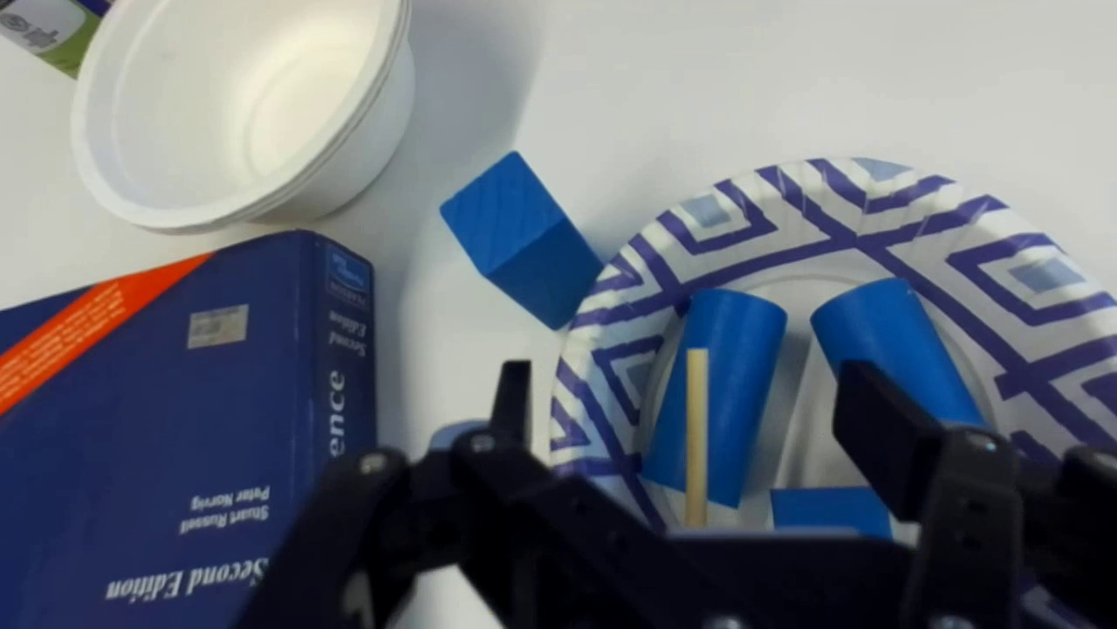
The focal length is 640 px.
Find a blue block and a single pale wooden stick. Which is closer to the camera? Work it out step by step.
Blue block: pixel (519, 228), depth ≈ 18.0 cm
Single pale wooden stick: pixel (697, 437), depth ≈ 14.4 cm
Comparison: 14.4 < 18.0
Closer: single pale wooden stick
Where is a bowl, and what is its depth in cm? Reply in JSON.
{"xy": [838, 187], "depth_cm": 17.1}
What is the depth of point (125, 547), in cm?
20.6
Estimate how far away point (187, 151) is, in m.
0.279
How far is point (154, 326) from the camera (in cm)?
23.1
